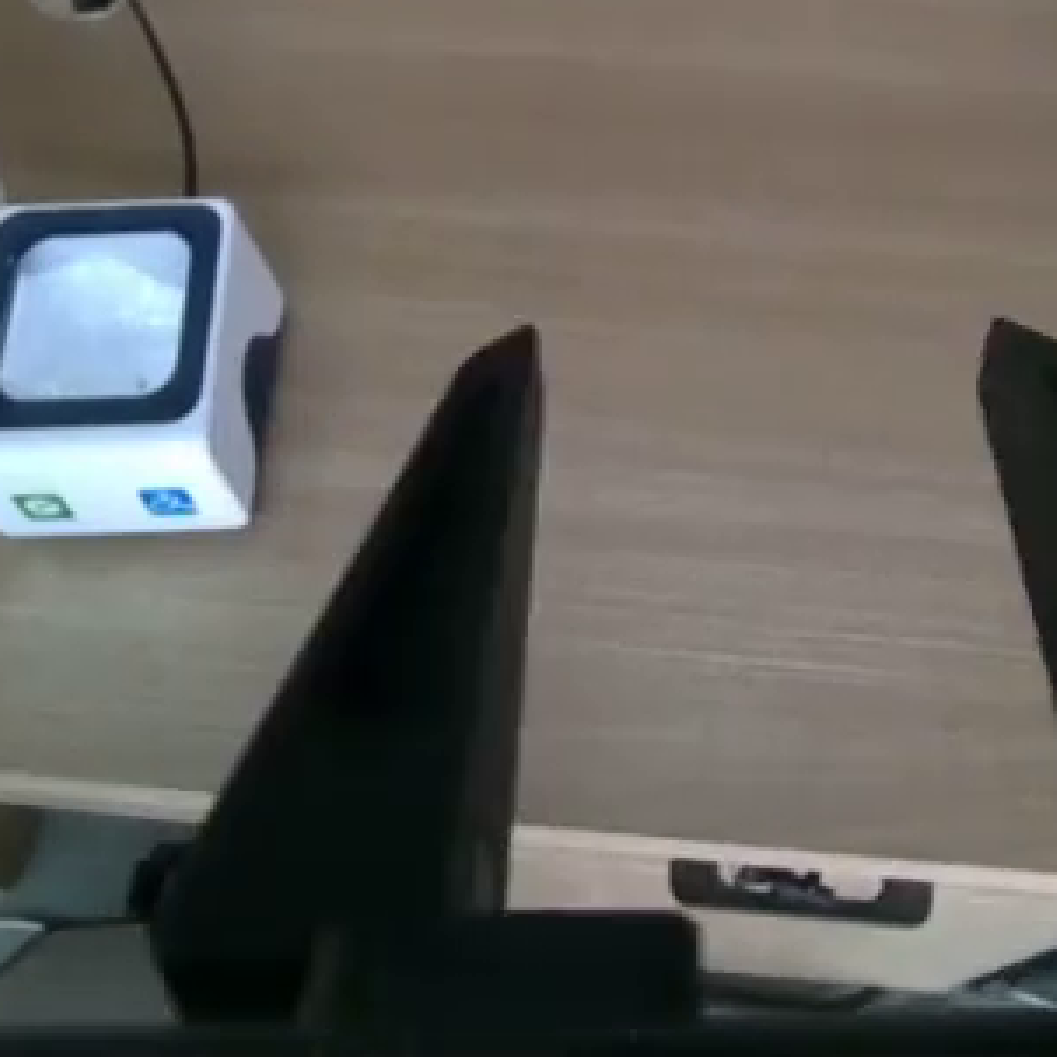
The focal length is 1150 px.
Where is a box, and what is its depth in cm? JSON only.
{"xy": [127, 320], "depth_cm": 40.5}
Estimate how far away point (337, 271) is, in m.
0.49
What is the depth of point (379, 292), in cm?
48.5
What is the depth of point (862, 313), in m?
0.48
